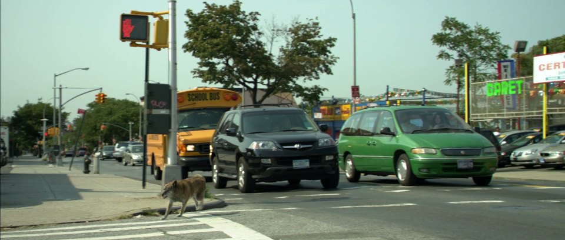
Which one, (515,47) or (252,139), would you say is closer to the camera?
(252,139)

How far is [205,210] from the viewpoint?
1073cm

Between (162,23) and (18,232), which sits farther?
(162,23)

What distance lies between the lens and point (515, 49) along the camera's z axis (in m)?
35.7

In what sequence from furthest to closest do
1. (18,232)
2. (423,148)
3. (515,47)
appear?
(515,47)
(423,148)
(18,232)

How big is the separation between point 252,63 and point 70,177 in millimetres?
17304

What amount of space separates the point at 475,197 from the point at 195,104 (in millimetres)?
9907

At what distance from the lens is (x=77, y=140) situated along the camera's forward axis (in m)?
24.1

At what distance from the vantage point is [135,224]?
9.12 meters

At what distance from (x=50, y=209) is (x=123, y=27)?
12.5 ft

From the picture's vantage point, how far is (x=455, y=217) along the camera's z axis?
891 centimetres

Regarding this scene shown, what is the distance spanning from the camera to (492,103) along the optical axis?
101ft

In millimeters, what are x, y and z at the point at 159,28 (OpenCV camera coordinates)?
(-2334, -1741, 12797)

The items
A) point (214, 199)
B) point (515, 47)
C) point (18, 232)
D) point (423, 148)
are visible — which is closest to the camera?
point (18, 232)

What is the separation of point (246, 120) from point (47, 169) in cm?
2190

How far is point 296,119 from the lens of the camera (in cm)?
1485

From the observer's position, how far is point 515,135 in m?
28.0

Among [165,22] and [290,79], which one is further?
[290,79]

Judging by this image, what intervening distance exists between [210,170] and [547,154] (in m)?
11.5

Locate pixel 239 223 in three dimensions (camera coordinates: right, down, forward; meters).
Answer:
(-0.56, 1.36, 8.84)

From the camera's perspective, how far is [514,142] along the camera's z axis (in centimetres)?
2686

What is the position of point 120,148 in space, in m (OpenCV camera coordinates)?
(-12.63, 2.22, 52.41)

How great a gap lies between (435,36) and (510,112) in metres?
10.6
